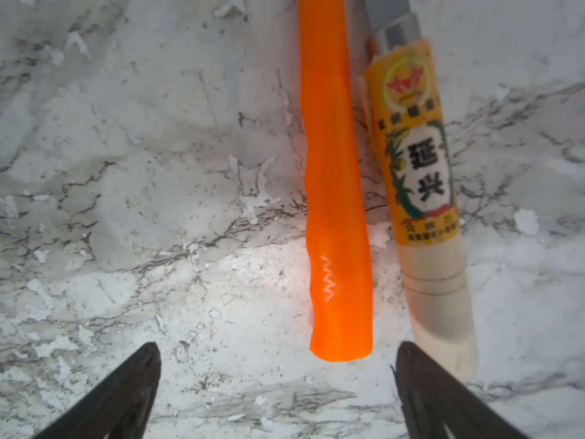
The segment joining the surface at [493, 197] and the surface at [170, 364] has a length of 0.189 metres.
Along the camera's viewing axis, the surface at [493, 197] is 0.120 metres out.
Seen from the camera, of the surface at [170, 364] and the surface at [106, 263] the further one is the surface at [170, 364].
Relative to the camera, the surface at [224, 331] sits at a depth of 0.136 metres.
